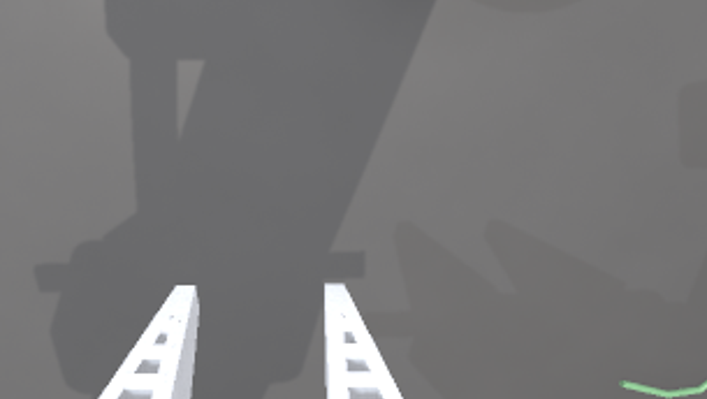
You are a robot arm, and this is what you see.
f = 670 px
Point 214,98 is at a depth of 0.246 m.
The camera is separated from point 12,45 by 0.225 m.
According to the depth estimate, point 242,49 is 0.241 m from the camera.
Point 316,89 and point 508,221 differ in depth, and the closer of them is point 316,89.
